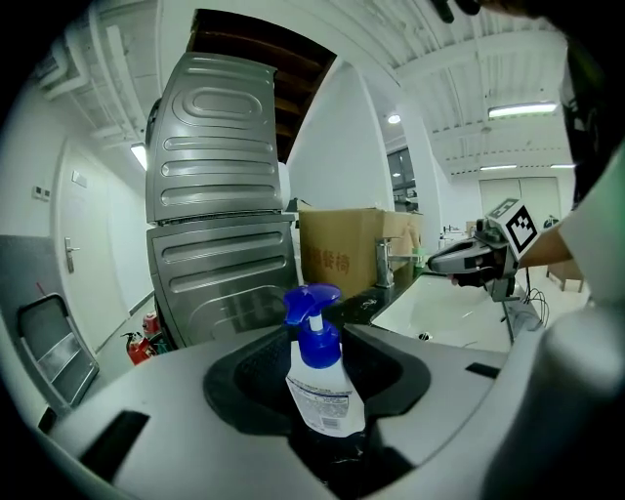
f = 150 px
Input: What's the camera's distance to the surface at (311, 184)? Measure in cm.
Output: approx. 162.6 centimeters
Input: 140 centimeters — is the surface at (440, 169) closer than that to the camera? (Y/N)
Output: N
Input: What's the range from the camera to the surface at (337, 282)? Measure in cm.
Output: approx. 69.7 centimeters
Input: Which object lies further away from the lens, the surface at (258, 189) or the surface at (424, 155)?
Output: the surface at (424, 155)
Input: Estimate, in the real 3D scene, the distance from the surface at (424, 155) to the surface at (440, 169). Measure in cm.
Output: approx. 290.9 centimeters
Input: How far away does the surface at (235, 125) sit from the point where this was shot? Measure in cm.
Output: approx. 40.8 centimeters
